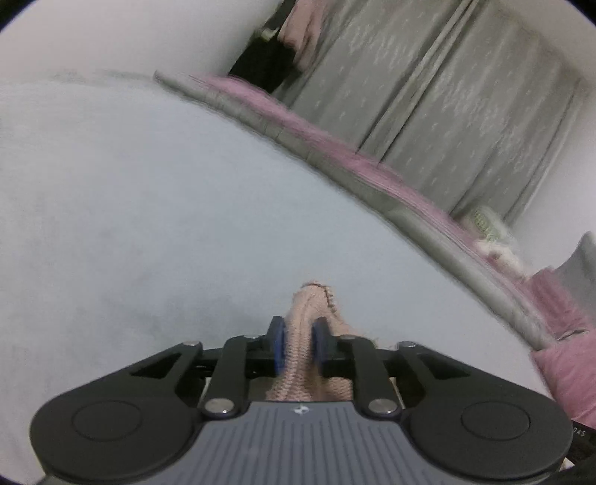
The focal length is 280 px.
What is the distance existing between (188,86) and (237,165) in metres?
0.657

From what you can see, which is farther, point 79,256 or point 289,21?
point 289,21

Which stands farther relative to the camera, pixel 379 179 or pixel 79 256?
pixel 379 179

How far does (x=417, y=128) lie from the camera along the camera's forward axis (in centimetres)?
194.5

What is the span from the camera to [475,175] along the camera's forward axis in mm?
1907

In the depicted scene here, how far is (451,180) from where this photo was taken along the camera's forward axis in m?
1.979

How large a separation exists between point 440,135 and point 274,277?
223.1 centimetres

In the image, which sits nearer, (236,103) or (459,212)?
(236,103)

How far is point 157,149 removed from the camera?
0.361m

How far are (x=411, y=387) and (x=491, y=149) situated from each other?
249.9 cm

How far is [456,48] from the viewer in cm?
161.6

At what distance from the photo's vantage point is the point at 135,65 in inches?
46.28

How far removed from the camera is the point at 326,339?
4.45 inches

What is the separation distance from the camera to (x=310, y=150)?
2.604 ft

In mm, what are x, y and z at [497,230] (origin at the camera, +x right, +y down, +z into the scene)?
(1406, -196, 1645)

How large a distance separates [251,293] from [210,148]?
391 millimetres

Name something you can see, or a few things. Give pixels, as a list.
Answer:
- bunched pink knit garment (313, 302)

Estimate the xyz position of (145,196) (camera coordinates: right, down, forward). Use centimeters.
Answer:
(-16.3, -6.3, 25.0)
